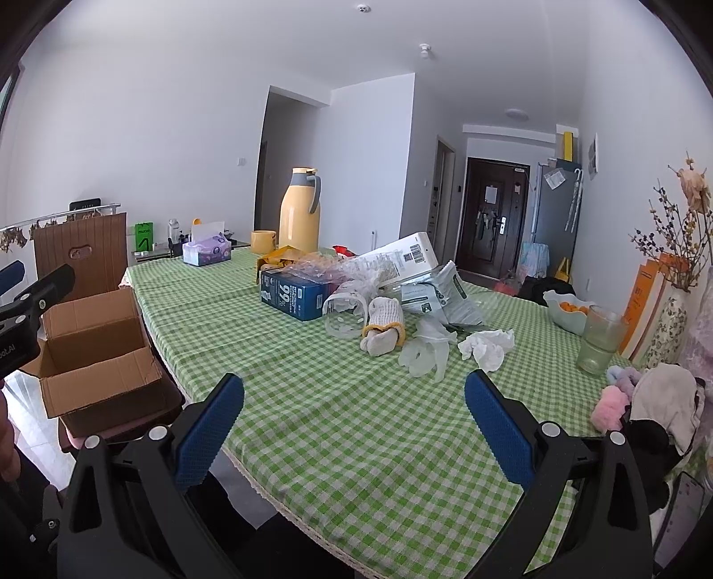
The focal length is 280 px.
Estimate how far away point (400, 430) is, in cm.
23.3
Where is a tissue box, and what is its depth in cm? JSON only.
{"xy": [207, 250], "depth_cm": 71.8}
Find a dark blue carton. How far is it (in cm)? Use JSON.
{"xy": [293, 295], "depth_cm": 44.4}
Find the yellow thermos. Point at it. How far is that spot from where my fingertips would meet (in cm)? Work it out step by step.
Where the fingertips would meet: pixel (357, 370), depth ≈ 12.9 cm
Yellow thermos: pixel (298, 211), depth ≈ 85.1 cm
Forward = object depth − fingertip depth = 85.1 − 12.9 = 72.2 cm
Right of the fingertips ≈ -18.3 cm
Down from the fingertips ≈ -30.9 cm
Distance = √(forward² + right² + down²) = √(72.2² + (-18.3)² + (-30.9)²) = 80.6 cm
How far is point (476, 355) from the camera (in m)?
0.36
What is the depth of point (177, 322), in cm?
37.9
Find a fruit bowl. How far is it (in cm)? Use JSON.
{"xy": [569, 314], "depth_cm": 46.3}
